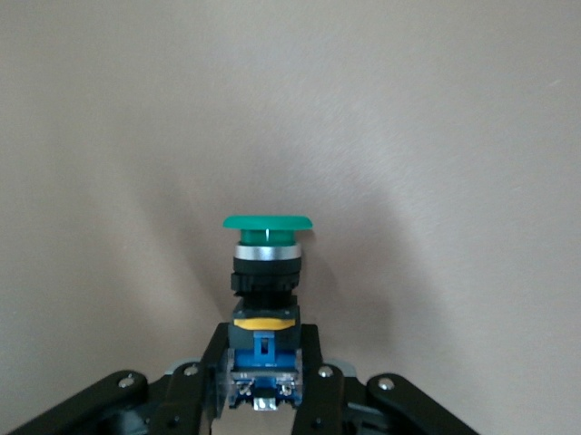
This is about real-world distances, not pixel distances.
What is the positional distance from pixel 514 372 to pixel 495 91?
0.139 metres

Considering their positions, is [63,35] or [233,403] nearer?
[233,403]

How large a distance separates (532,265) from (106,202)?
224 mm

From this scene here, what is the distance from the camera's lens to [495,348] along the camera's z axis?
17.3cm

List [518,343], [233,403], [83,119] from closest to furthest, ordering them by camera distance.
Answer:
[233,403], [518,343], [83,119]

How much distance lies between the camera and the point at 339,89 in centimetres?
17.9

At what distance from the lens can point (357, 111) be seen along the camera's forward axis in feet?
0.584

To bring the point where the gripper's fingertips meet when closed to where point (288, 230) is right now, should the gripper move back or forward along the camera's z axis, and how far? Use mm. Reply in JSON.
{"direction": "back", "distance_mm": 21}

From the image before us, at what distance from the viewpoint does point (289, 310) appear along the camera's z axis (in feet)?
0.453

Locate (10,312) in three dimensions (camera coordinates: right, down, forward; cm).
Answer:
(-16.4, 5.4, 20.2)

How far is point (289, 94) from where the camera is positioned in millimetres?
182

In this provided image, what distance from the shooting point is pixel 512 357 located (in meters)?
0.172

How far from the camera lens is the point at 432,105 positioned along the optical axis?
0.174 meters

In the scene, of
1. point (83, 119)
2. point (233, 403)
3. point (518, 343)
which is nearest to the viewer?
point (233, 403)

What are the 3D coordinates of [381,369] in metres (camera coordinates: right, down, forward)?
(0.046, 0.077, 0.179)

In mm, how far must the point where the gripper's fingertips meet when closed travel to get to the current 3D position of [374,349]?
55

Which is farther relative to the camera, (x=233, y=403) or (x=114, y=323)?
(x=114, y=323)

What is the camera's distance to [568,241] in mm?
168

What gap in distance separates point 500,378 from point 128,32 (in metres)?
0.266

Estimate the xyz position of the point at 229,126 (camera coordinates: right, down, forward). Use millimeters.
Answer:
(-34, -49, 185)

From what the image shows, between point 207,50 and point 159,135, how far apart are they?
0.052 meters

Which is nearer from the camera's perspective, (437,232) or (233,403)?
(233,403)

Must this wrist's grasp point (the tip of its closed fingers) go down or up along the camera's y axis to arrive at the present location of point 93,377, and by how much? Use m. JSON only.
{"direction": "down", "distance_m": 0.030}

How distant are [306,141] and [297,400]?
0.390ft

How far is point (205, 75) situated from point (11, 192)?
0.432 ft

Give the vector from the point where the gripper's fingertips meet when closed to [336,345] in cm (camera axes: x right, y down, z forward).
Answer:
(3.3, 0.6, 1.7)

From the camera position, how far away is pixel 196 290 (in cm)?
18.9
